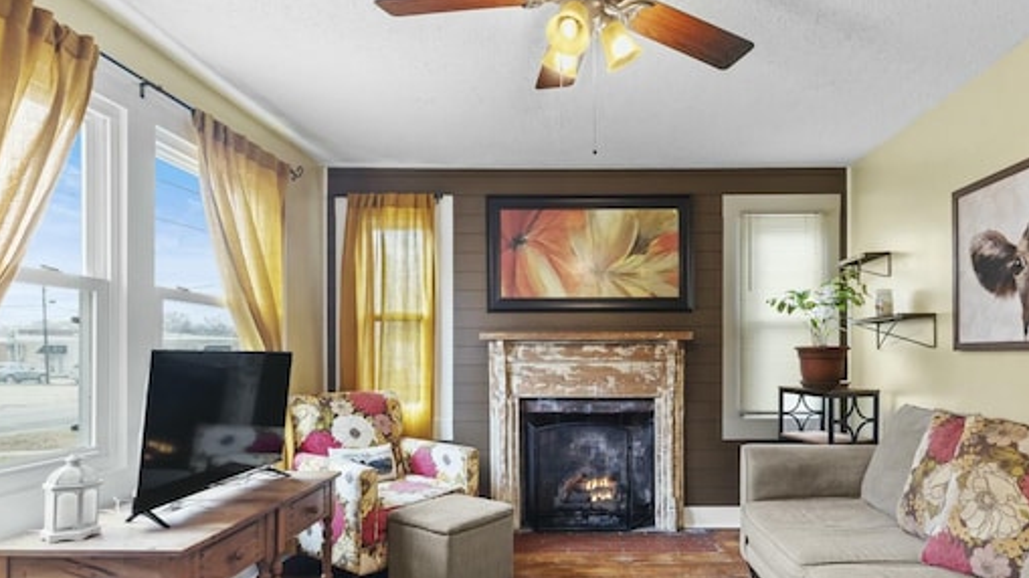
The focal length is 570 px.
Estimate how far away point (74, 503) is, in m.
1.713
